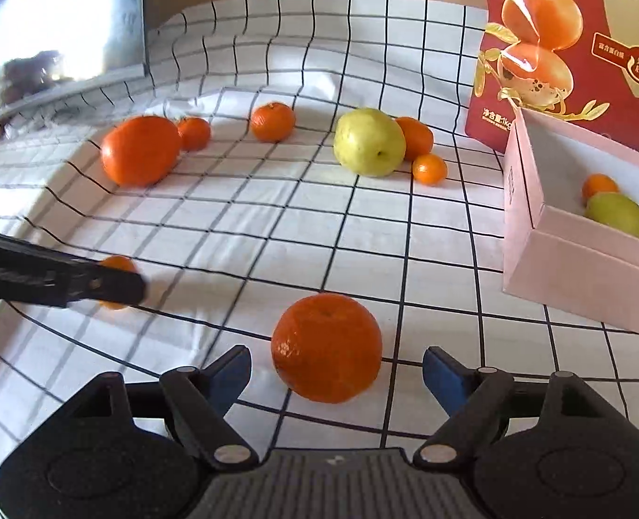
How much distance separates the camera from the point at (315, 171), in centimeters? 31.2cm
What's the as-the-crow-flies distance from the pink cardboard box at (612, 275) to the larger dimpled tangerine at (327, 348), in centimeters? 17.3cm
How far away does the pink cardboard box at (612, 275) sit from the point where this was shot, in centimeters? 15.1cm
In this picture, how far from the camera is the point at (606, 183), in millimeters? 241mm
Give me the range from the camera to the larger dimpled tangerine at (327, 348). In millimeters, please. 117mm
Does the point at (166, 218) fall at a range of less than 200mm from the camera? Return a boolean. False
